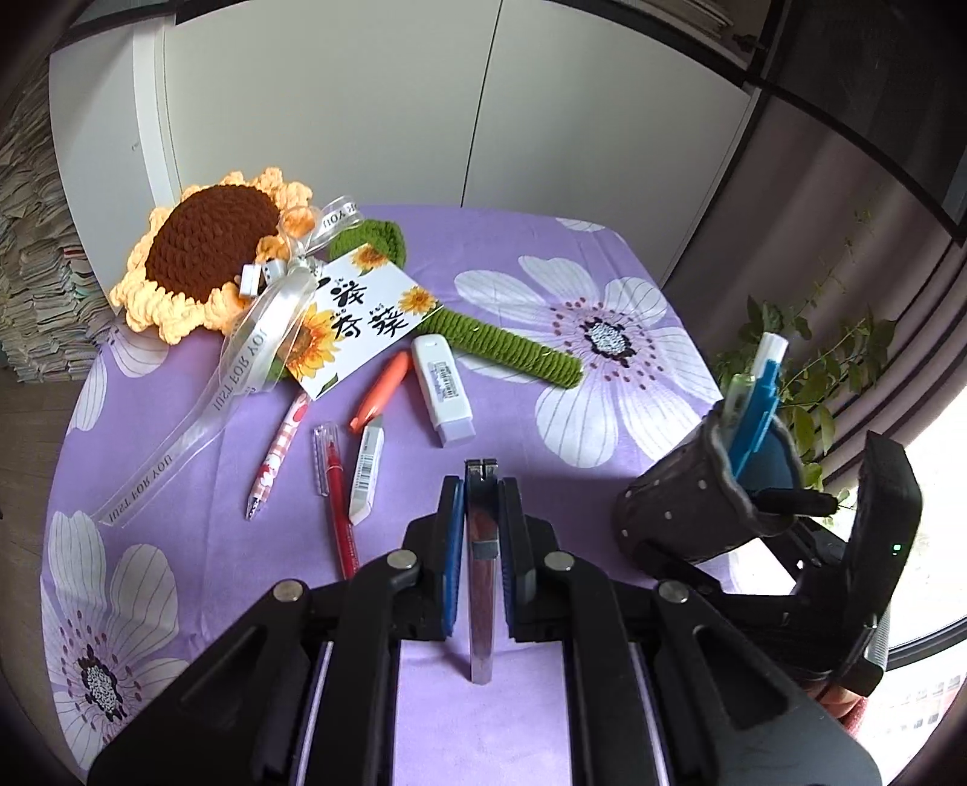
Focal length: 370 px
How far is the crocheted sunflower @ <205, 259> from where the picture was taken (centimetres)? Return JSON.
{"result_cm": 20.2}

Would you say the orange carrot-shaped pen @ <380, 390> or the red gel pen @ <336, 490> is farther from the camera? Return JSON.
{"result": "orange carrot-shaped pen"}

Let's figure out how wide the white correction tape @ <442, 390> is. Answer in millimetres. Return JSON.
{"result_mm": 25}

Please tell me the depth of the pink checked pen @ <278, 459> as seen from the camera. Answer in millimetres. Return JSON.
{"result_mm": 186}

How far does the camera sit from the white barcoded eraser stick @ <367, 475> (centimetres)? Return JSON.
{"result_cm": 18.4}

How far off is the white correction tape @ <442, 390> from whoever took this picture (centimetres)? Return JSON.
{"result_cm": 22.3}

